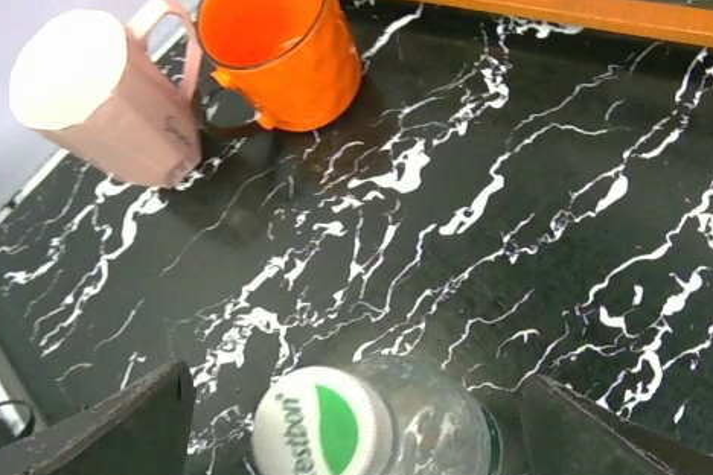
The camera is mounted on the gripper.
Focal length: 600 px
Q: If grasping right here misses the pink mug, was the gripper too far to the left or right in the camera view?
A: Right
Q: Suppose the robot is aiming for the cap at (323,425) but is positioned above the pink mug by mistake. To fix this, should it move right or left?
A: Right
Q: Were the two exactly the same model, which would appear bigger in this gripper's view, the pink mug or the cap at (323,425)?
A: The cap
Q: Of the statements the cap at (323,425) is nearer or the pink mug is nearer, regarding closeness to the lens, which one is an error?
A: The pink mug is nearer
